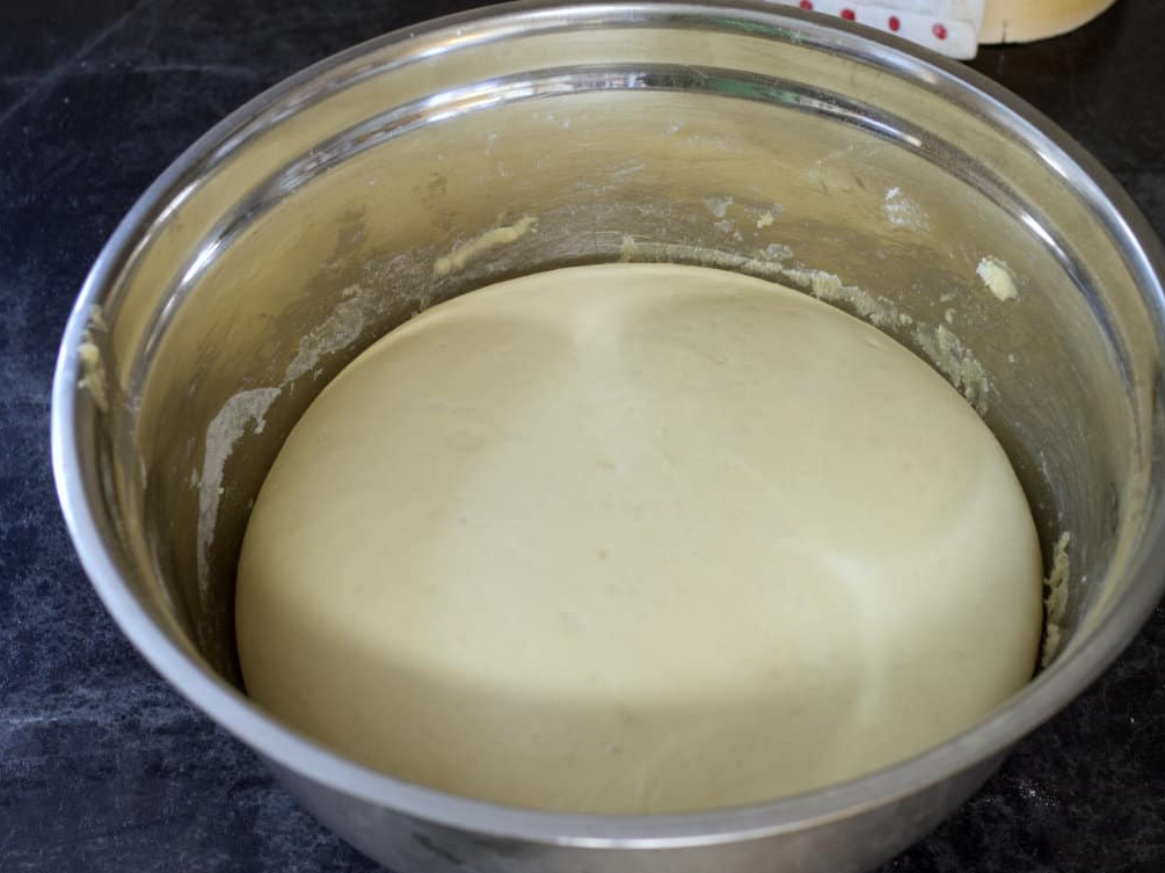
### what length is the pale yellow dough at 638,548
21.5 centimeters

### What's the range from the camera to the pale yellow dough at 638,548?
51.1 centimeters

